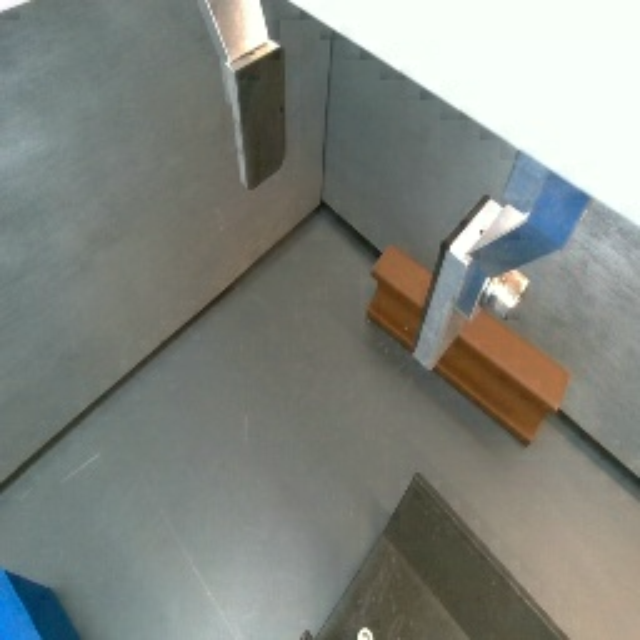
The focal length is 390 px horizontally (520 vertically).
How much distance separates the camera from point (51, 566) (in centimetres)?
26.0

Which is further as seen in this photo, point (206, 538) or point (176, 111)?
point (176, 111)

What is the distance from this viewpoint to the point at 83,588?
0.834 feet

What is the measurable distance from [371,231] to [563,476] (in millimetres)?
219

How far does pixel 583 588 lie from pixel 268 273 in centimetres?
30.0

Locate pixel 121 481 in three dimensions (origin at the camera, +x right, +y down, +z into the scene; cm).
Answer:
(-14.1, 8.8, 28.6)

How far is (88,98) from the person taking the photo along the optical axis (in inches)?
11.67

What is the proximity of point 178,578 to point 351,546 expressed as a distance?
116 mm

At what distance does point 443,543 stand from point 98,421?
263 mm

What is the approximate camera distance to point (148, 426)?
0.31 metres

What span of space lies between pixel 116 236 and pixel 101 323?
5.3 centimetres

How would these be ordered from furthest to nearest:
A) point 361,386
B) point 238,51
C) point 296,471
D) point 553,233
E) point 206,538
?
point 361,386
point 296,471
point 206,538
point 238,51
point 553,233

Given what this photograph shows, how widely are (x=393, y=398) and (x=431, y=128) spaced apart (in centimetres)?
18.5

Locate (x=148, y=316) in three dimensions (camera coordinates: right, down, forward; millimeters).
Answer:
(-137, -4, 325)

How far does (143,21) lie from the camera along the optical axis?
31.4 centimetres

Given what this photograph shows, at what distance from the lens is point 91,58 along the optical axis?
0.30 metres

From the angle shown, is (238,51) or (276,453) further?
(276,453)

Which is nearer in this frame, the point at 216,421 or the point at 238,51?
the point at 238,51

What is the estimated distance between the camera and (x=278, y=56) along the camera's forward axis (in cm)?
15.0

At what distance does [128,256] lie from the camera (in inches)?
12.42

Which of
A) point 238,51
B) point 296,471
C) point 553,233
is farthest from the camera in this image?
point 296,471

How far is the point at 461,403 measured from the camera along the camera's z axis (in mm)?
313

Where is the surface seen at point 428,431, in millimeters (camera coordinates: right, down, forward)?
(90, 63, 302)
